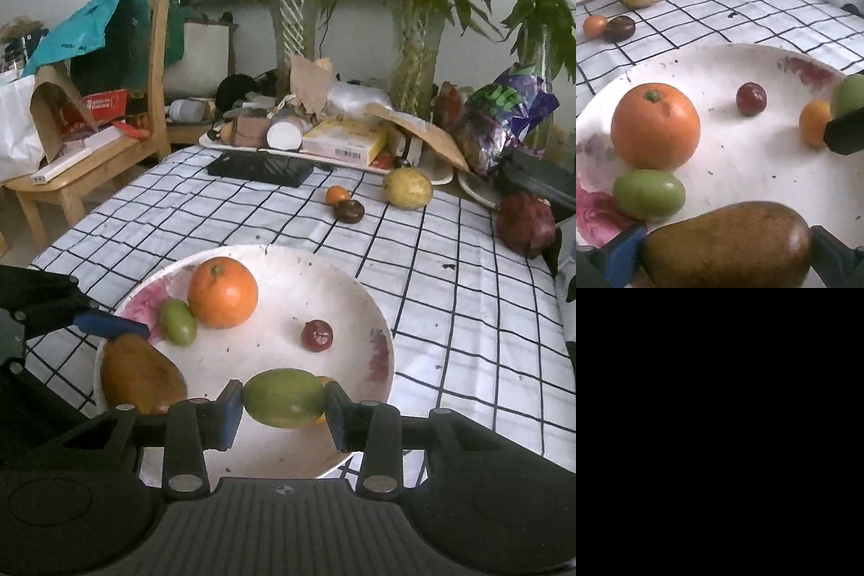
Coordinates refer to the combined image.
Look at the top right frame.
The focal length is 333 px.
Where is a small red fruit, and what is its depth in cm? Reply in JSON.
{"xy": [751, 99], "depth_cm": 22.5}
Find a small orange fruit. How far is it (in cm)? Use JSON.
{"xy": [813, 122], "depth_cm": 20.2}
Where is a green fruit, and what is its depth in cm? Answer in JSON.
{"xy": [649, 193], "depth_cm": 16.3}
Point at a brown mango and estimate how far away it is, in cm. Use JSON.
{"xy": [728, 255], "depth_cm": 11.5}
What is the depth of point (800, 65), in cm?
23.9
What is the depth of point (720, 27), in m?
0.333
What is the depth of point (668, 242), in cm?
12.4
